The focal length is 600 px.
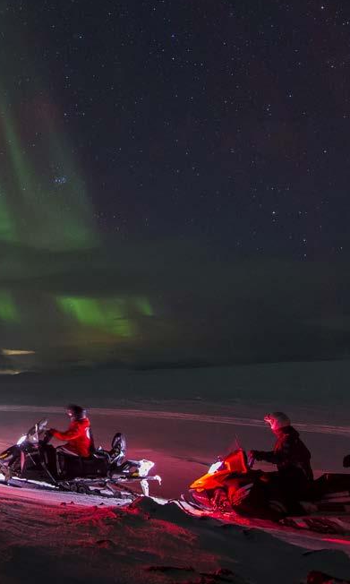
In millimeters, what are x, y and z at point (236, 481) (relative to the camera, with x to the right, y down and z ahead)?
(677, 2080, 6590)

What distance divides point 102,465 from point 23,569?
186 inches

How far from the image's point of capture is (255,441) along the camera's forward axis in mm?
14928

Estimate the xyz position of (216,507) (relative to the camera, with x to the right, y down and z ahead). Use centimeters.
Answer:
(45, 238, 663)

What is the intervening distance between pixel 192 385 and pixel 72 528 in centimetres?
3806

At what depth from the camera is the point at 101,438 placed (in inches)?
616

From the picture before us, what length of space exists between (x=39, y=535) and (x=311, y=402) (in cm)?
2225

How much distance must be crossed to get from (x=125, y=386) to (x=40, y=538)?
133 feet

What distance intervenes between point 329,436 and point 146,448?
4.82 m

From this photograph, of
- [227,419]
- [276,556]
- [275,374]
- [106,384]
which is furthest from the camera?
[275,374]

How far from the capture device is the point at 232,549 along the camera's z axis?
4527 mm

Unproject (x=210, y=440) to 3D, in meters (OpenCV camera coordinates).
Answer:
(0.89, 3.67, 14.87)

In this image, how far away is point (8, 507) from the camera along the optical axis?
5.94 meters

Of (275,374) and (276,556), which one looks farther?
(275,374)

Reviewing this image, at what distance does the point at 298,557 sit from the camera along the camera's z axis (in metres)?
4.36

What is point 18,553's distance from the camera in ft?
13.3

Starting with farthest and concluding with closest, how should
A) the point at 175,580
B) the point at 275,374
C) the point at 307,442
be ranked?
1. the point at 275,374
2. the point at 307,442
3. the point at 175,580

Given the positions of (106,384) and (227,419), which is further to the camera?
(106,384)

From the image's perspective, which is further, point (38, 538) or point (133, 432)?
point (133, 432)

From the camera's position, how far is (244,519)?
20.7 ft

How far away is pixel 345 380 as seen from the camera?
4637 cm

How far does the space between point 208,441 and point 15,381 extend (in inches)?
1899

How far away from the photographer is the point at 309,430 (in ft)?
53.8
